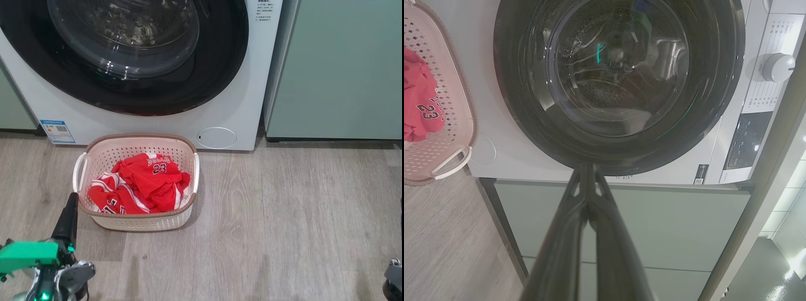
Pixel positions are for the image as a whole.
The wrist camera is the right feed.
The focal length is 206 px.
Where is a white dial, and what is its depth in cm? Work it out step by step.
Position in the image: (778, 66)
Edges: (763, 65), (793, 70)
Span in the image = sqrt((793 - 763)**2 + (70 - 65)**2) = 30 px
Real span ~ 6.2 cm
Depth = focal length * real span / span in the image = 206 * 6.2 / 30 = 42.6 cm
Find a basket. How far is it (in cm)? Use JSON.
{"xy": [450, 108], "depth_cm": 48.1}
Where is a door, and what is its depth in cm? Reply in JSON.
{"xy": [619, 83], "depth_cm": 48.2}
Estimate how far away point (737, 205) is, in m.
0.62
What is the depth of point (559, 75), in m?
0.49
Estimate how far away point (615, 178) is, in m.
0.60
